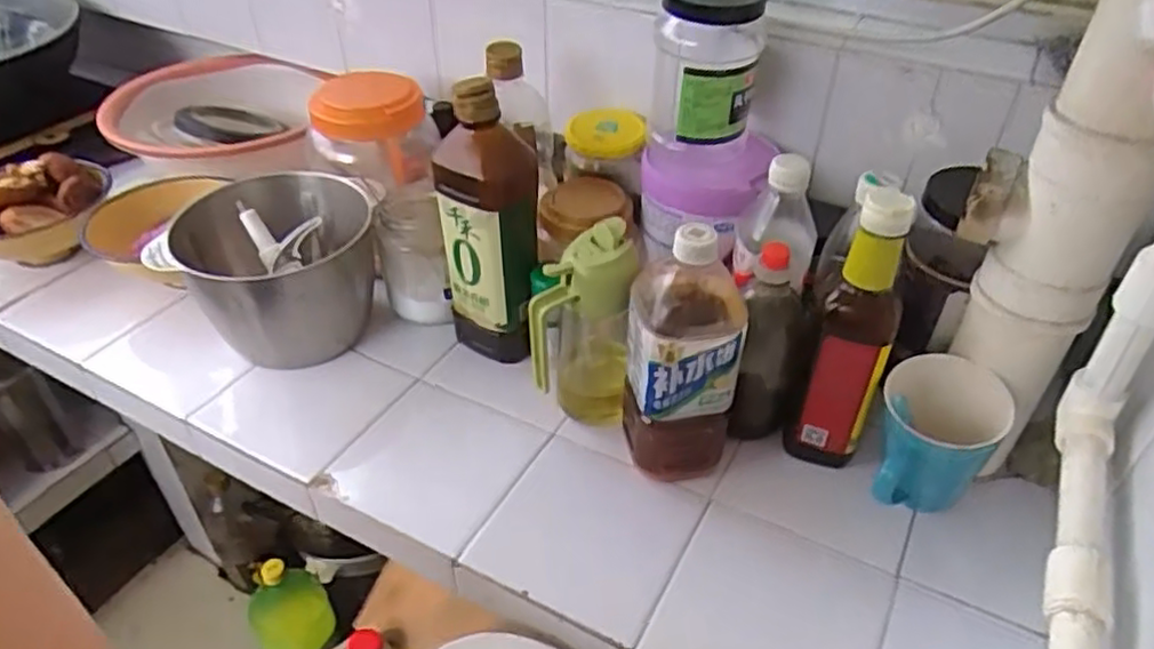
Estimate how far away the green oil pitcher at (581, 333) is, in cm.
65.9
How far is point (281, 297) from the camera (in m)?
0.69
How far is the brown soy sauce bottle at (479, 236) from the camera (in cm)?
70.4
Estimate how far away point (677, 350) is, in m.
0.56
